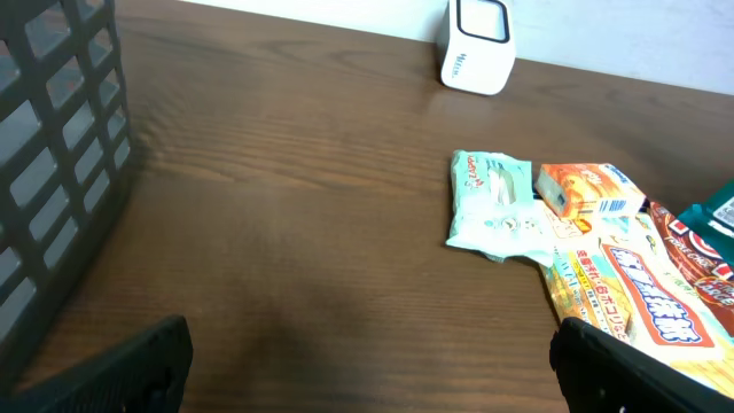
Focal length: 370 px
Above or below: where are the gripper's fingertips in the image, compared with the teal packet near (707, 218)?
Below.

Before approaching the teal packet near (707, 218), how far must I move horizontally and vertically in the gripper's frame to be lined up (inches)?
Right: 12.4 inches, down: 3.5 inches.

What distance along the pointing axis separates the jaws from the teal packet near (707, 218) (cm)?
Approx. 23.4 centimeters.

